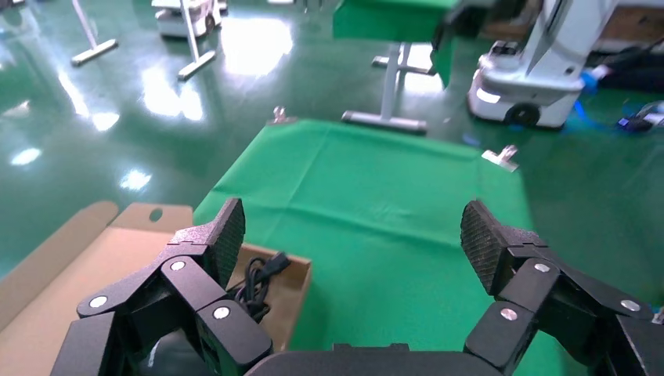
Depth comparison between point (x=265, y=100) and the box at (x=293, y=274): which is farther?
Point (x=265, y=100) is the more distant one.
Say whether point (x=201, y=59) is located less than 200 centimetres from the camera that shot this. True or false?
False.
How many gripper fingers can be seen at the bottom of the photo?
Two
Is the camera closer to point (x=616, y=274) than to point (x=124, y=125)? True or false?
True.
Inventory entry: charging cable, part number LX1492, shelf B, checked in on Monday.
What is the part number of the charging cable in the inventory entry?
The part number is LX1492.
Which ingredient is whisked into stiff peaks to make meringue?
Egg whites
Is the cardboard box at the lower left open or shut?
The cardboard box is open.
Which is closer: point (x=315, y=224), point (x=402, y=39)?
It's point (x=315, y=224).
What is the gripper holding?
Nothing
